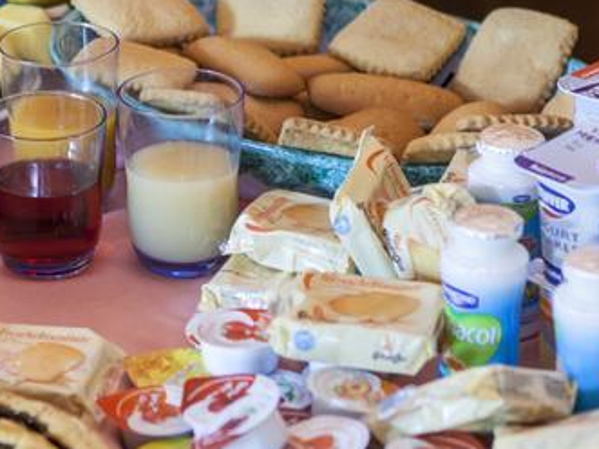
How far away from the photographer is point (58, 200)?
1532 mm

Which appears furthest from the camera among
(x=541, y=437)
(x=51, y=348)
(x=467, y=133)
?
(x=467, y=133)

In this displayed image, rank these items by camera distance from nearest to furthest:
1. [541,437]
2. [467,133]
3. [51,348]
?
1. [541,437]
2. [51,348]
3. [467,133]

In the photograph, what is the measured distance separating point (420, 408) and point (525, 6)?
207 centimetres

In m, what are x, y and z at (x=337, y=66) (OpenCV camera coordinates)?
(0.04, -0.17, 1.88)

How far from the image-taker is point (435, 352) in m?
1.27

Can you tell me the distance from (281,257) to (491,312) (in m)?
0.25

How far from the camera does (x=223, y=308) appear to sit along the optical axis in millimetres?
1407

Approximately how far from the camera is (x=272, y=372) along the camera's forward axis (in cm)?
131

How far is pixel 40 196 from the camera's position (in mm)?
1540

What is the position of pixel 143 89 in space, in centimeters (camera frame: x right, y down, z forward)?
(-14, -12, 158)

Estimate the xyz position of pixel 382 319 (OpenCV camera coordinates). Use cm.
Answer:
(6, 7, 125)

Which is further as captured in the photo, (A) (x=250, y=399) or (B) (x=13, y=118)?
(B) (x=13, y=118)

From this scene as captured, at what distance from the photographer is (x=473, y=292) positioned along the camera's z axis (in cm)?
124

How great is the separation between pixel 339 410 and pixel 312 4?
0.82m

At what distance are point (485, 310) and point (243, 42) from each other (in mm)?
688

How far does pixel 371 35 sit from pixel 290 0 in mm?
114

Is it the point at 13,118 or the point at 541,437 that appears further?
the point at 13,118

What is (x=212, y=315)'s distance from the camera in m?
1.35

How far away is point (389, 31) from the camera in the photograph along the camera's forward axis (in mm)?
1921

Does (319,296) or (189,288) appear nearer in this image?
(319,296)

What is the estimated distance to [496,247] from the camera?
123cm

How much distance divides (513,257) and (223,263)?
0.40 meters
